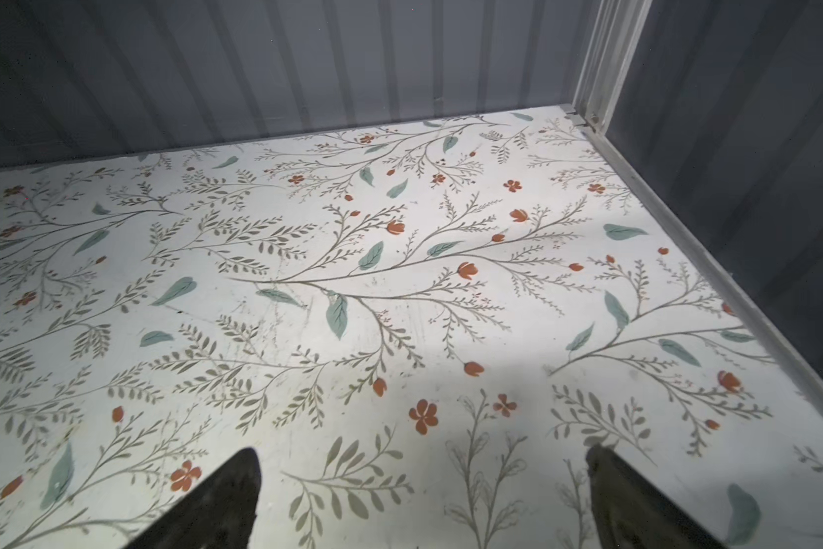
the big green leaf at column 745, row 510 from gripper fingertips = 16.7 centimetres
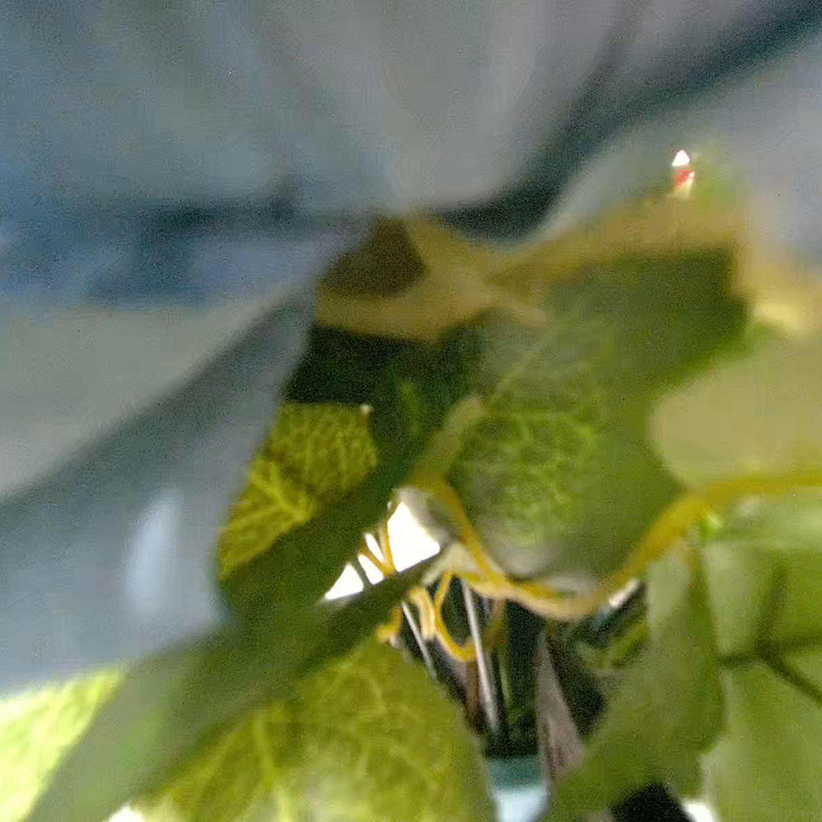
the big green leaf at column 361, row 749 from gripper fingertips = 3.4 centimetres
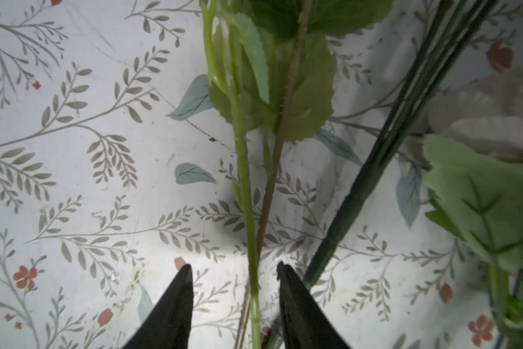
the big green leaf at column 478, row 191 from gripper fingertips = 11.0 centimetres
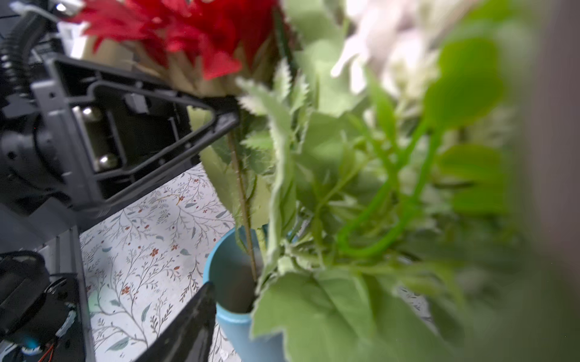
the blue vase from gripper fingertips = 8.0 centimetres
